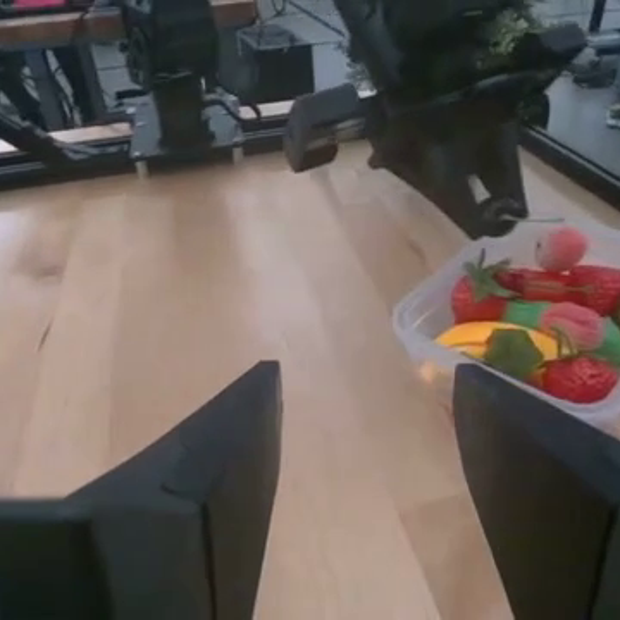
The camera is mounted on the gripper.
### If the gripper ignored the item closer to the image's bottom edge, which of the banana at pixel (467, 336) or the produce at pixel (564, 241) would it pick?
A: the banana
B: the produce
B

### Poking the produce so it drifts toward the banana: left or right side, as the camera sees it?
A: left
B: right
B

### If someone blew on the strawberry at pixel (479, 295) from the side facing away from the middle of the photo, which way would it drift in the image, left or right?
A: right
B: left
B

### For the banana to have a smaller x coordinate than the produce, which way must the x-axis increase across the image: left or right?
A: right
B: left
A

